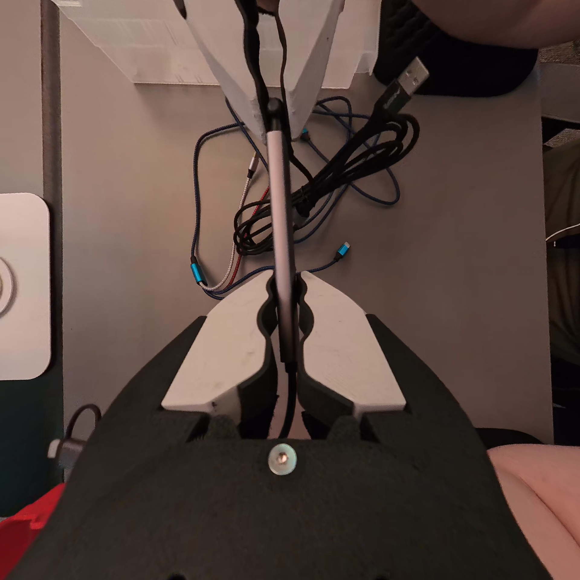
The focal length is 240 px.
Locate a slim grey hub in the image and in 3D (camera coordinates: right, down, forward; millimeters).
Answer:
[281, 204], at (-4, -39, 109)

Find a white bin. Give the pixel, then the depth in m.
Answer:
(157, 47), 0.245 m

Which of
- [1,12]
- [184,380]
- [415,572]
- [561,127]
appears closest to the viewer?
[415,572]

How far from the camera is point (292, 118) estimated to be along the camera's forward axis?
0.114m

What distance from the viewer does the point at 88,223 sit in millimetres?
298

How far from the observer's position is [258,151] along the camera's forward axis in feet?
0.948

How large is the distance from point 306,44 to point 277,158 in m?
0.045

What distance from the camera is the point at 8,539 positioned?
20.0 centimetres

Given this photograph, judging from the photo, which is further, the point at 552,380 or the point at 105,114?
the point at 552,380

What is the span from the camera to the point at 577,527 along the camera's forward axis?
0.186 meters

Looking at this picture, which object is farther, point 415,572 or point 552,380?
point 552,380

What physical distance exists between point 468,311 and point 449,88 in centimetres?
25.9

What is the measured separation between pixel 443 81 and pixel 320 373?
37.0 cm

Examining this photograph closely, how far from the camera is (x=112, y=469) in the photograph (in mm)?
52

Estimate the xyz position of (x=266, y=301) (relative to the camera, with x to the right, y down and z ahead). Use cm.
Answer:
(-1.0, 0.5, 10.2)

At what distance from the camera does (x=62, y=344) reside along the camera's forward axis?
29.7 cm

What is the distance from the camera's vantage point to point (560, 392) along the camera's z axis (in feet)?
1.369

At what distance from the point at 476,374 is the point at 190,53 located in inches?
18.51

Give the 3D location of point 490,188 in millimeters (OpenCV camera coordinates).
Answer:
(236, -119, 286)

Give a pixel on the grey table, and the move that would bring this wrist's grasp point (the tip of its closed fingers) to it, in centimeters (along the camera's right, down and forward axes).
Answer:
(439, 282), offset (17.7, 0.0, 14.2)
